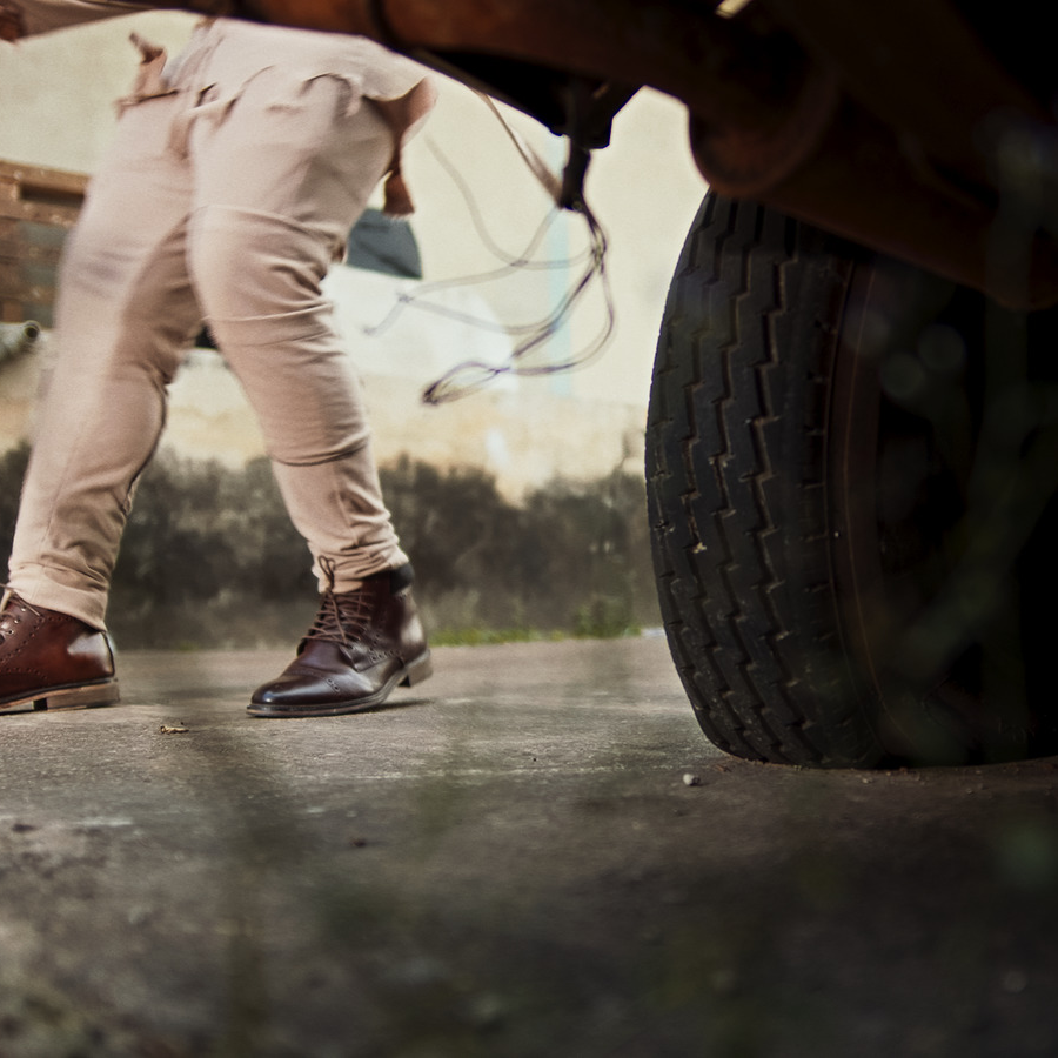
Along the camera's viewing axis, the brown leather boot at (x=1, y=673) is 5.4 feet out.
The beige trouser at (x=229, y=269) measures 1.1 feet across.
The image puts the beige trouser at (x=229, y=269) at a depth of 5.3 feet.
The actual distance between the brown leather boot at (x=1, y=673) and the beige trouser at (x=229, y=269) is close to 1.6 feet.
